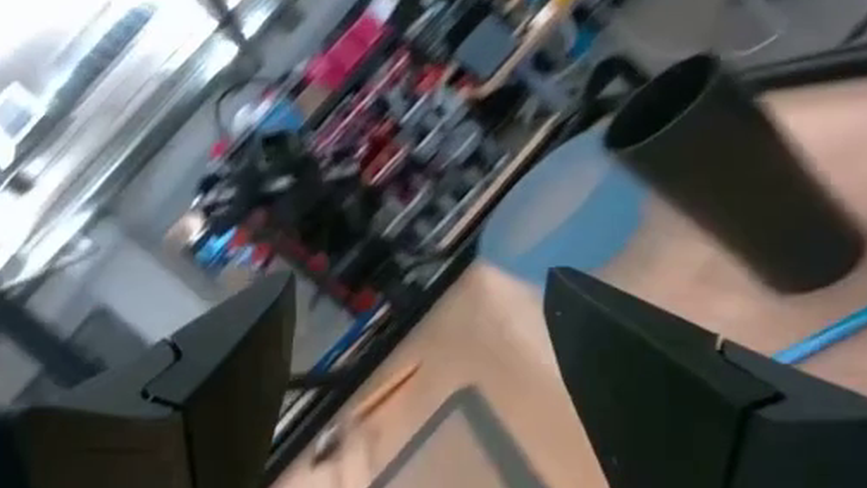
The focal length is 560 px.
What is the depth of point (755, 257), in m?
0.303
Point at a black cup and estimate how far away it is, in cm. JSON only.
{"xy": [693, 137], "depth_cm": 27.3}
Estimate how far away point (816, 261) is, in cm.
29.1
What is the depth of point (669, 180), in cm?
29.2
